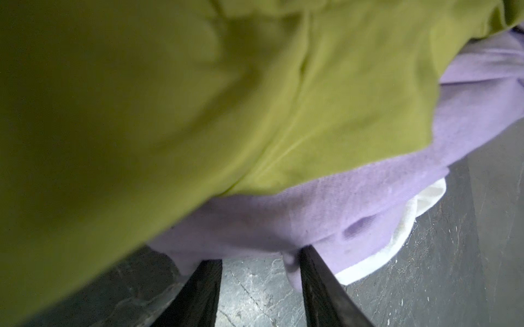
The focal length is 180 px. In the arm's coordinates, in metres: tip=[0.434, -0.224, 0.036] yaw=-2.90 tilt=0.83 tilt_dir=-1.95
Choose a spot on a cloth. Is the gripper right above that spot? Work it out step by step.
Cloth: pixel (341, 212)
Going straight down, the gripper lands at: (260, 262)
Error right in the picture ≈ 0.012 m
Error up in the picture ≈ 0.025 m
Picture right, in the arm's axes = (cos(yaw), sin(yaw)) = (cos(-2.90), sin(-2.90)) = (-0.971, -0.239)
Picture up, in the arm's axes = (-sin(yaw), cos(yaw)) = (0.239, -0.971)
Move = error right × picture right + error up × picture up = 0.012 × (-0.971, -0.239) + 0.025 × (0.239, -0.971) = (-0.006, -0.027) m
Target = tip + move = (0.434, -0.224) + (-0.006, -0.027) = (0.428, -0.251) m
Length of the move = √((-0.006)² + (-0.027)²) = 0.028 m
Lined up (within 0.02 m)? 0.028 ≥ 0.02, so no
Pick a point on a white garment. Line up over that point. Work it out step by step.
White garment: pixel (432, 198)
Going straight down, the gripper lands at: (260, 262)
Error right in the picture ≈ 0.154 m
Error up in the picture ≈ 0.027 m
Picture right, in the arm's axes = (cos(yaw), sin(yaw)) = (cos(-2.90), sin(-2.90)) = (-0.971, -0.239)
Picture up, in the arm's axes = (-sin(yaw), cos(yaw)) = (0.239, -0.971)
Move = error right × picture right + error up × picture up = 0.154 × (-0.971, -0.239) + 0.027 × (0.239, -0.971) = (-0.143, -0.063) m
Target = tip + move = (0.434, -0.224) + (-0.143, -0.063) = (0.291, -0.287) m
Length of the move = √((-0.143)² + (-0.063)²) = 0.156 m
Lined up already (within 0.02 m)? 0.156 ≥ 0.02, so no
